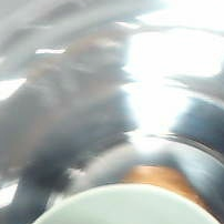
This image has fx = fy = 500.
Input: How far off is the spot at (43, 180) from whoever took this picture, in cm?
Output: 27.8cm from the camera.
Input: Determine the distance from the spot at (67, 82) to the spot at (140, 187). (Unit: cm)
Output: Straight line: 12.3cm.
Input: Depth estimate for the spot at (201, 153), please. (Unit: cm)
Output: 28.8cm.
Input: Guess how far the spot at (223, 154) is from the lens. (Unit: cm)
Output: Close to 28.3cm.
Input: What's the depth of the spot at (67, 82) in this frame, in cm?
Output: The depth is 24.7cm.
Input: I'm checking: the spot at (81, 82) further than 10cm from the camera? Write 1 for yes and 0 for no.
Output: 1
